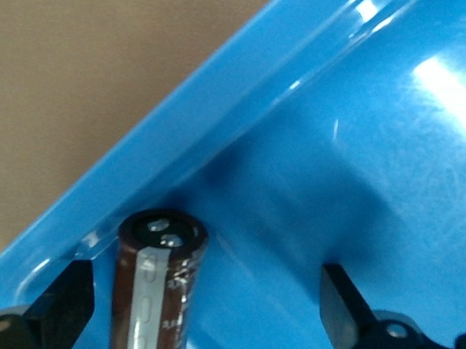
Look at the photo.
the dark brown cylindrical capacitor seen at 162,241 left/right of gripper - Left.
